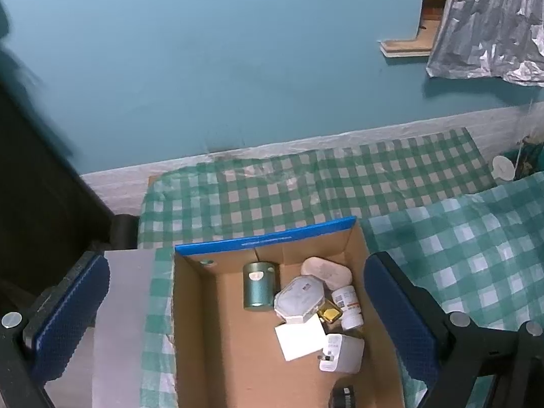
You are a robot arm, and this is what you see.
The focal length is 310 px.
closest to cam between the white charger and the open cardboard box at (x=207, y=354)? white charger
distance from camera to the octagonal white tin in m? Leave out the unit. 0.350
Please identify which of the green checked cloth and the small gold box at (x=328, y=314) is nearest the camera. small gold box
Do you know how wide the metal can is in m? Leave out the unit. 0.048
